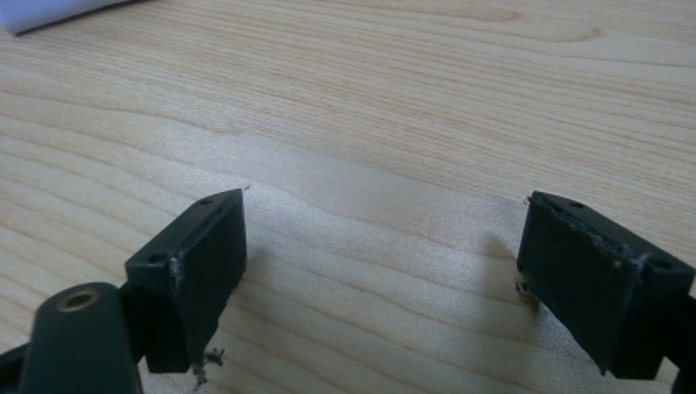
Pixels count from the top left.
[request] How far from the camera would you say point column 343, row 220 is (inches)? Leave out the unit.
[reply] 4.2
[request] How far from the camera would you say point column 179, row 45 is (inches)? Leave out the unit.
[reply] 5.7
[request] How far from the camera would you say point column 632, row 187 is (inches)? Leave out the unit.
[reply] 4.4
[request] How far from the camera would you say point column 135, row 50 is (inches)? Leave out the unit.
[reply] 5.7
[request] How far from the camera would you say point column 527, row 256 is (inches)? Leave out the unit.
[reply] 3.4
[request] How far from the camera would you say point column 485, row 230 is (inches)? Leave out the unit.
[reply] 4.2
